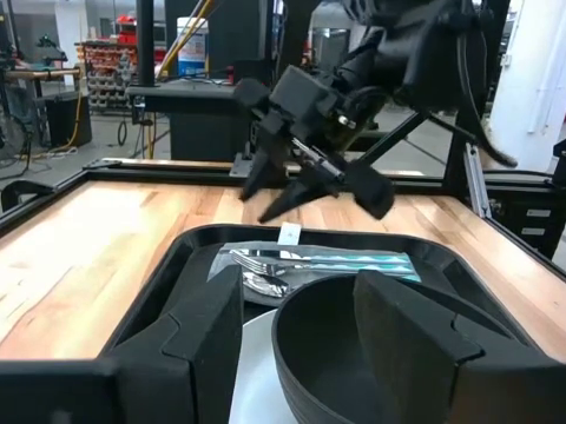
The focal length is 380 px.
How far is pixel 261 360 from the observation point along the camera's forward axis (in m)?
0.301

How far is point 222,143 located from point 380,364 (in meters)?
2.085

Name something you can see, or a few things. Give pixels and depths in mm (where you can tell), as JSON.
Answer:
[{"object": "grey folded napkin", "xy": [380, 265]}, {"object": "bluish cutlery", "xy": [262, 282], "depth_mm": 420}]

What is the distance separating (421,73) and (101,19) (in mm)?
5101

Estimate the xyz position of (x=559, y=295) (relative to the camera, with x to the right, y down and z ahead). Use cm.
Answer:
(33.1, 10.0, 46.8)

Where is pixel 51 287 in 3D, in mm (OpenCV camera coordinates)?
(-258, 85, 410)

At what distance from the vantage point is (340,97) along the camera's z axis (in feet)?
1.077

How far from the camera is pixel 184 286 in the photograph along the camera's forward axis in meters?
0.438

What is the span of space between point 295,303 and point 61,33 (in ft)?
17.177

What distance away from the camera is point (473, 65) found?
0.920 ft

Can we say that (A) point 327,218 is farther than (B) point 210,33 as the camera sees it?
No

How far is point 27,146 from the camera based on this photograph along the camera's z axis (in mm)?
3338

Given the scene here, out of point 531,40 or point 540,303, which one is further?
point 531,40

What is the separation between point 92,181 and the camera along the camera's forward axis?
2.419 ft

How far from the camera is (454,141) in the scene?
2.482 feet

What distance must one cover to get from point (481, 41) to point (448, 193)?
0.552m

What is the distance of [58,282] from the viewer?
1.380ft
